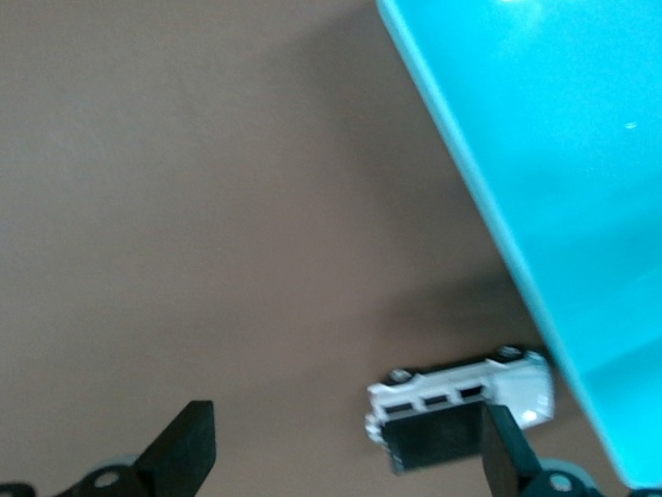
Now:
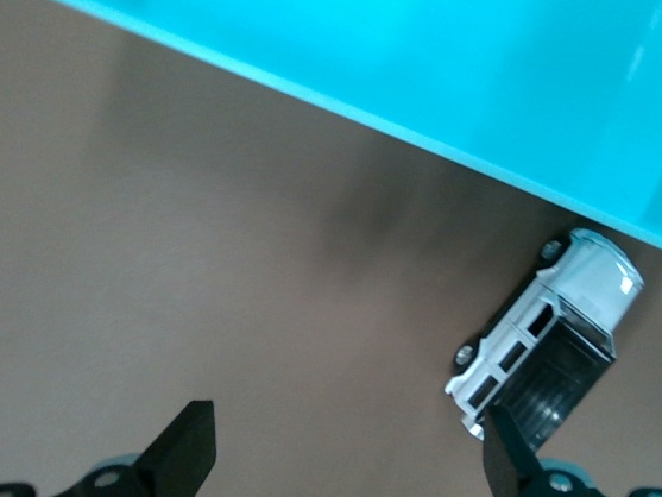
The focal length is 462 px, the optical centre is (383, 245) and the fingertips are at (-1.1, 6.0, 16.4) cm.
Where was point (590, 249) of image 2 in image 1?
[534, 370]
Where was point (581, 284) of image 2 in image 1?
[511, 388]
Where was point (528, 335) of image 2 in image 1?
[455, 394]
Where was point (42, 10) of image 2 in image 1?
out of view
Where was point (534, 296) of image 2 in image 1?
[476, 373]
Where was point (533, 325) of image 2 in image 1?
[462, 390]
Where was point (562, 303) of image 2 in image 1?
[492, 391]
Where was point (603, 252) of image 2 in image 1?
[540, 379]
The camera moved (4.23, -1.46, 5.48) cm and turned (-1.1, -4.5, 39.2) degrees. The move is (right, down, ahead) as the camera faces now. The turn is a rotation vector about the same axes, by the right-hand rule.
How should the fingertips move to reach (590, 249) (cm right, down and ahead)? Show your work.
In image 1: (534, 370)
Lens distortion: small
With the camera's turn undone = (534, 370) rotated by (1.1, 4.5, -39.2) degrees = (616, 226)
Disparity in x = 616 - 590 = 26 px
Pixels from centre = 616 - 383 = 233 px
Depth = (focal length * move right - pixels from centre * move ahead) / disparity = (462 * 4.23 - 233 * 5.48) / 26 = (1954.26 - 1276.84) / 26 = 677.42 / 26 = 26.1 cm
Right of the camera = (x - centre x) * depth / focal length = (590 - 383) * 26.1 / 462 = 11.7 cm
Down from the camera = (y - centre y) * depth / focal length = (249 - 245) * 26.1 / 462 = 0.2 cm
Offset = (right, down, depth) - fingertips = (11.7, 0.2, 26.1) - (-1.1, 6.0, 16.4) = (12.8, -5.8, 9.7) cm
Between the fingers? no
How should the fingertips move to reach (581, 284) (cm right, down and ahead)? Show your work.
In image 1: (511, 388)
Lens distortion: small
With the camera's turn undone = (511, 388) rotated by (1.1, 4.5, -39.2) degrees = (609, 255)
Disparity in y = 255 - 284 = -29 px
Pixels from centre = 255 - 245 = 10 px
Depth = (focal length * move down - pixels from centre * move ahead) / disparity = (462 * (-1.46) - 10 * 5.48) / (-29) = (-674.52 - 54.8) / (-29) = -729.32 / (-29) = 25.1 cm
Right of the camera = (x - centre x) * depth / focal length = (581 - 383) * 25.1 / 462 = 10.8 cm
Down from the camera = (y - centre y) * depth / focal length = (284 - 245) * 25.1 / 462 = 2.1 cm
Offset = (right, down, depth) - fingertips = (10.8, 2.1, 25.1) - (-1.1, 6.0, 16.4) = (11.9, -3.9, 8.7) cm
Between the fingers? no
